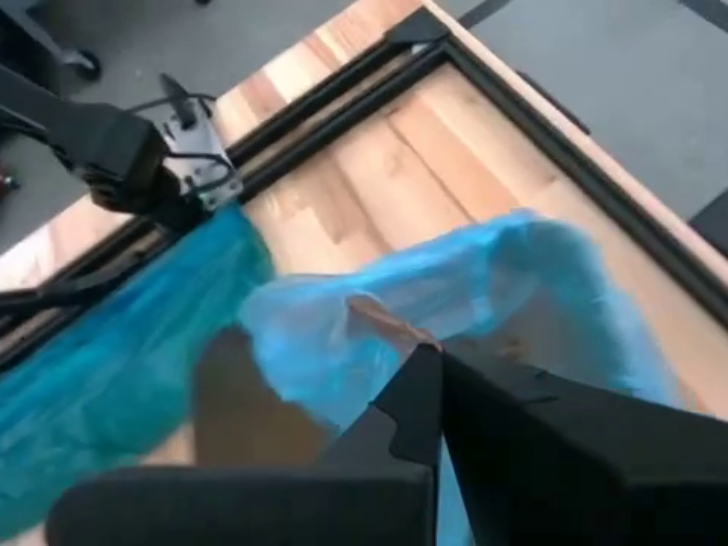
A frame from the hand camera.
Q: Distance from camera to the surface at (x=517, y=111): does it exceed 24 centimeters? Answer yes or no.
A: yes
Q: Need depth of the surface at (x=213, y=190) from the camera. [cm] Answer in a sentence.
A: Looking through the camera, the surface at (x=213, y=190) is about 58 centimeters away.
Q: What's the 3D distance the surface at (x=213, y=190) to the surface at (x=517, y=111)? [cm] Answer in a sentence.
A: From the surface at (x=213, y=190) to the surface at (x=517, y=111) it is 35 centimeters.
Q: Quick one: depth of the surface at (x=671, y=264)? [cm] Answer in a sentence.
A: The estimated depth of the surface at (x=671, y=264) from the camera is 40 centimeters.
